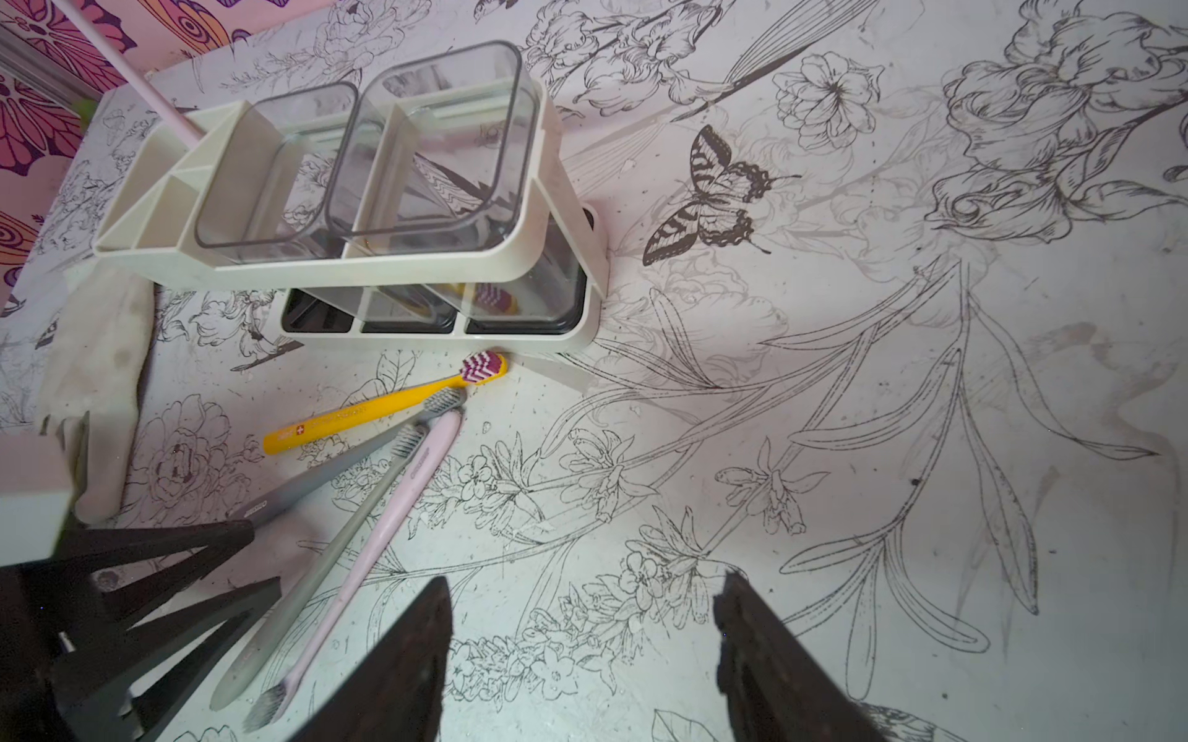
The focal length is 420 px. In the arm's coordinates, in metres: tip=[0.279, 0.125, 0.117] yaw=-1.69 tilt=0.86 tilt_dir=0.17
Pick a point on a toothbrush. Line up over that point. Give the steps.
Toothbrush: at (484, 366)
Going straight down, the gripper lands at: (661, 565)
Error right in the picture: about -0.091 m
Error up in the picture: about 0.093 m
Picture right, in the arm's axes = (cos(yaw), sin(yaw)) = (cos(-1.69), sin(-1.69)) = (-0.119, -0.993)
Picture up, in the arm's axes = (-sin(yaw), cos(yaw)) = (0.993, -0.119)
Move = error right * picture right + error up * picture up = -0.091 * (-0.119, -0.993) + 0.093 * (0.993, -0.119) = (0.103, 0.079) m
New position = tip + move = (0.279, 0.125) + (0.103, 0.079) = (0.382, 0.204) m
Length of the move = sqrt(0.103^2 + 0.079^2) = 0.130 m
Lined up already (within 0.02 m)? 0.130 >= 0.02, so no
